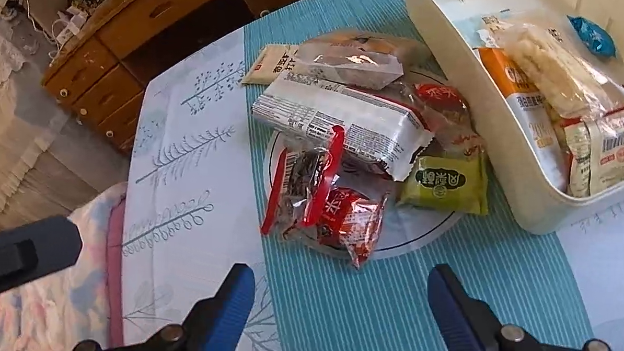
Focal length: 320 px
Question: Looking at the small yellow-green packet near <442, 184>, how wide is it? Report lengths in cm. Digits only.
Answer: 4.2

